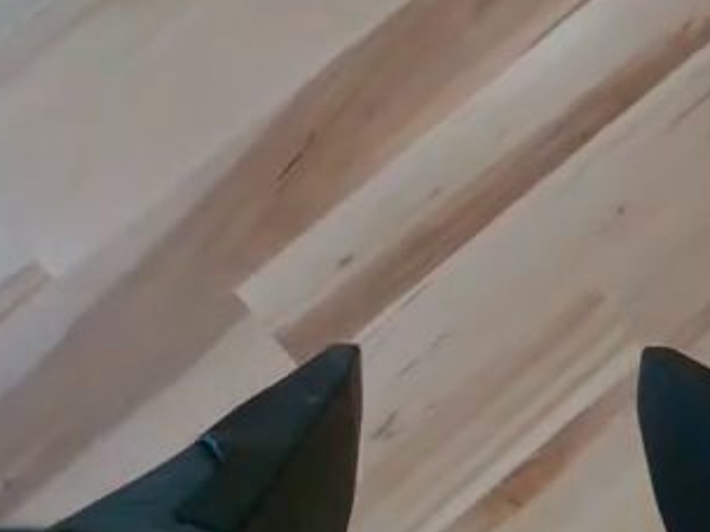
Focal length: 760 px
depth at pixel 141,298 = 299 mm
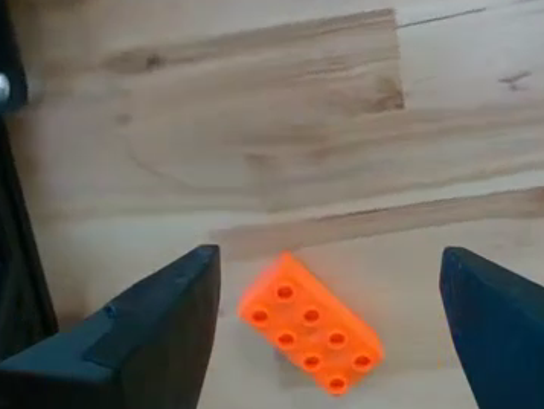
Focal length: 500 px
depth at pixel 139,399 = 64 mm
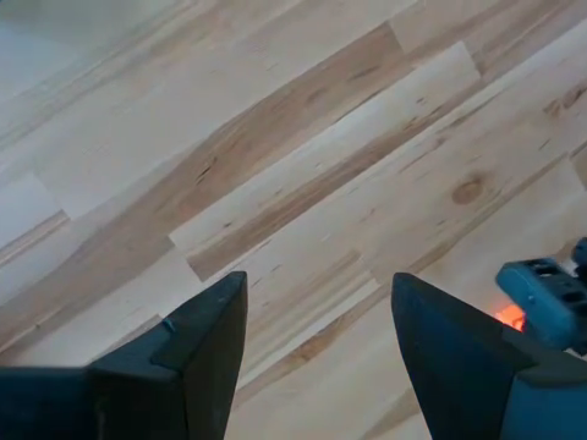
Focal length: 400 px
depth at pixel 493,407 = 64 mm
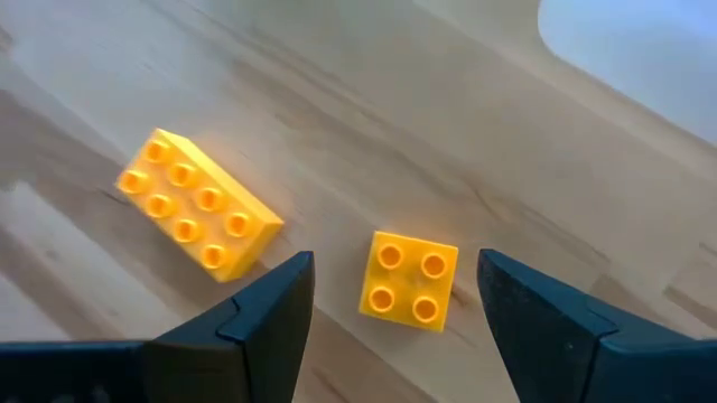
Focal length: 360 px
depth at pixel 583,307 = 69 mm
